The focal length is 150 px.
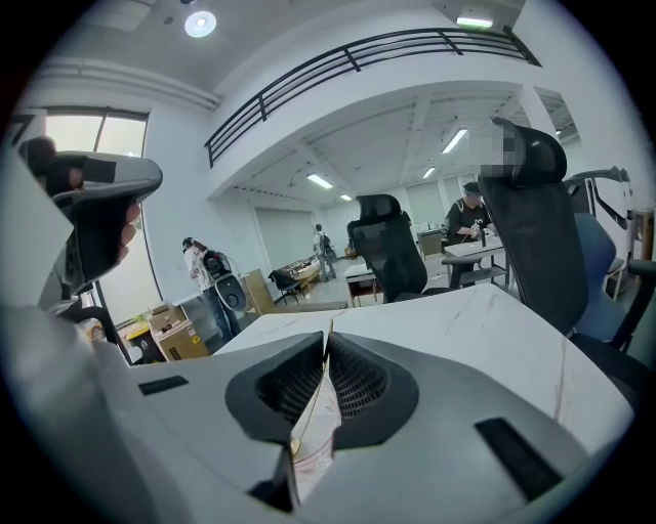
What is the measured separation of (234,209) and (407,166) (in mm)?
4536

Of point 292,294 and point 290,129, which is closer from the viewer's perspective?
point 290,129

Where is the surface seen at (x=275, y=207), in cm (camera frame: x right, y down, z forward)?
(-153.3, -145.6, 409.5)

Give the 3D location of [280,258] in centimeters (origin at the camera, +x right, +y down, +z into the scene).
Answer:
(-131.3, -0.9, 399.7)

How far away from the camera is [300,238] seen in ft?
16.898

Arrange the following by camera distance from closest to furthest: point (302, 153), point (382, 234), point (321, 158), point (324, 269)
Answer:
point (382, 234) → point (302, 153) → point (321, 158) → point (324, 269)

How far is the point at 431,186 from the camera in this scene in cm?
472.9

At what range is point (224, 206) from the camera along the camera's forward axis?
2662 mm

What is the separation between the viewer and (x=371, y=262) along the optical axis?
0.859m

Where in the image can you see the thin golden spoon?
[296, 446]

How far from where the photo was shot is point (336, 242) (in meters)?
5.592

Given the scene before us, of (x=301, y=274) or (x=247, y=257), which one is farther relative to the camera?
(x=301, y=274)

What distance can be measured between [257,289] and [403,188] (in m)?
5.683

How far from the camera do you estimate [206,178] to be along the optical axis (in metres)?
2.182

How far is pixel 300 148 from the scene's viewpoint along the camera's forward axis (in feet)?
6.702

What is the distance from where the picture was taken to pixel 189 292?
6.047 ft

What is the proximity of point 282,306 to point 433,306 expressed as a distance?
9.962ft

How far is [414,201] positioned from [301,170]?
168.13 inches
